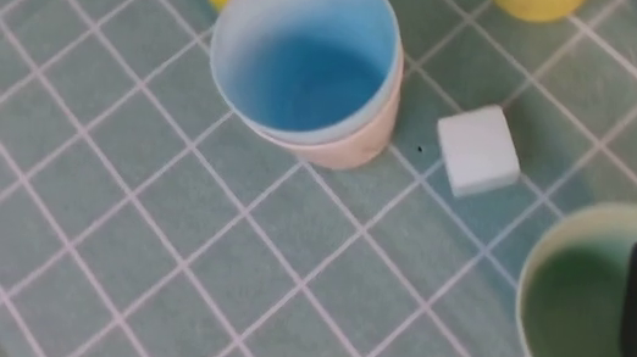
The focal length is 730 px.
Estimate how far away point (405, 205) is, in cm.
36.7
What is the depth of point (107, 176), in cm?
38.7
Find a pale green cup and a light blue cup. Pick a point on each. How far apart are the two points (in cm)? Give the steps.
Pale green cup: pixel (576, 269), depth ≈ 33.8 cm
Light blue cup: pixel (308, 57), depth ≈ 35.9 cm
Offset in the image plane ≈ 15.9 cm
Depth offset = 35.9 - 33.8 = 2.1 cm
Total distance = √(offset in the image plane² + depth offset²) = √(15.9² + 2.1²) = 16.0 cm
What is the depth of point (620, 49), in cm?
38.0
